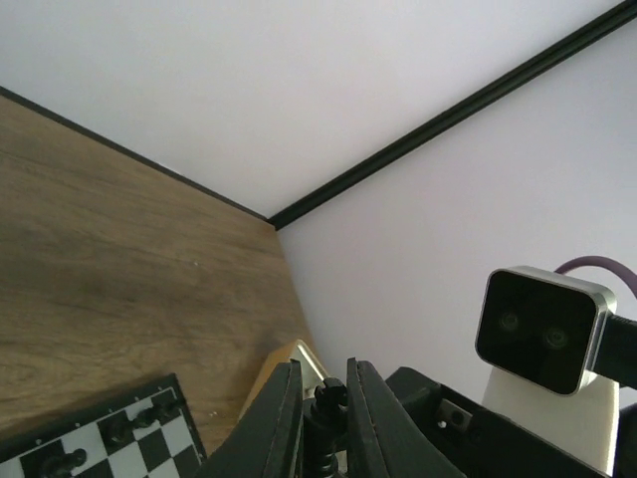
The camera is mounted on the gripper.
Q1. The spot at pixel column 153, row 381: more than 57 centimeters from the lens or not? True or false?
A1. false

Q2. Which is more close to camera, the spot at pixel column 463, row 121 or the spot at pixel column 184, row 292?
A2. spot at pixel column 184, row 292

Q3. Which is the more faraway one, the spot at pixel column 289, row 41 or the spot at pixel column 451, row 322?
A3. spot at pixel column 451, row 322

